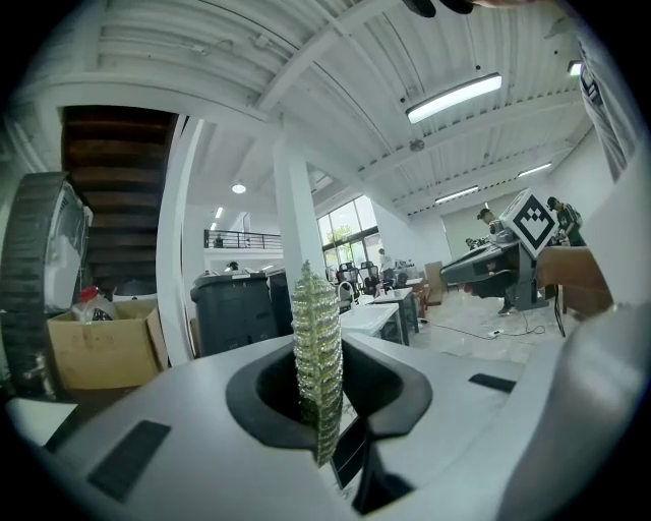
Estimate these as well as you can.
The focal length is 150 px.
Q1. I want to know how far point (x=412, y=253) is from the camera. I need it in m. A rough figure will do.
A1. 5.2 m.

Q2. I want to know how far point (x=411, y=147) is from the camera. I need it in m. A rough figure will do.
A2. 1.6 m.

Q3. I want to know how far point (x=295, y=220) is from the camera. I need it in m. A rough figure will do.
A3. 1.1 m.

Q4. I want to know how far point (x=421, y=290) is from the camera. I need it in m. A rough figure will do.
A4. 2.8 m.

